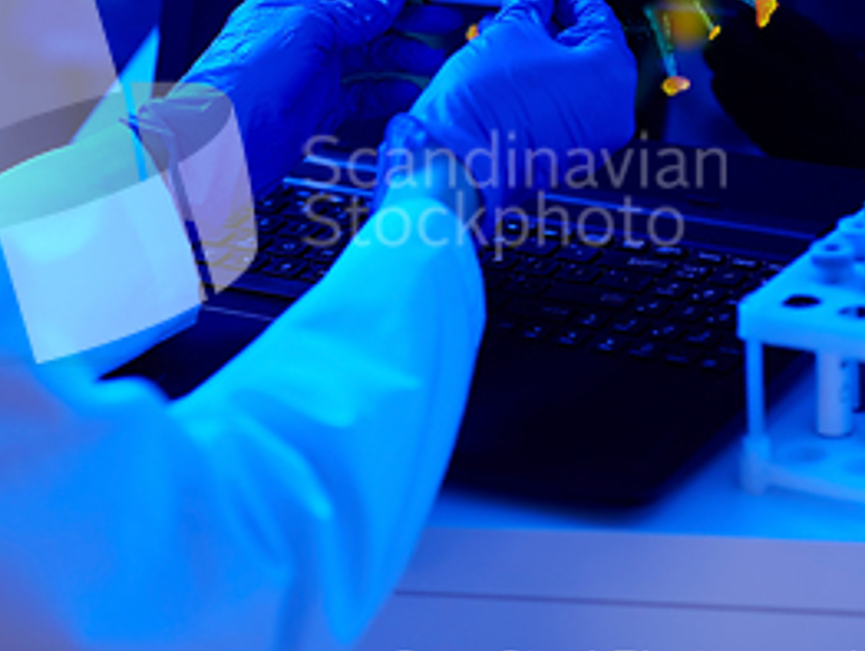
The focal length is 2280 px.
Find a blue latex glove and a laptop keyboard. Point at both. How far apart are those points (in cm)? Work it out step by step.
Blue latex glove: at (308, 61), depth ≈ 110.7 cm
Laptop keyboard: at (523, 279), depth ≈ 102.8 cm
Difference in the image plane ≈ 13.9 cm
Depth difference = 110.7 - 102.8 = 7.9 cm
Distance = sqrt(difference in the image plane^2 + depth difference^2) = sqrt(13.9^2 + 7.9^2) = 16.0 cm
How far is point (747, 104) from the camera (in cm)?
109.9
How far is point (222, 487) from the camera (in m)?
0.798
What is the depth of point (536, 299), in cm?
100.8
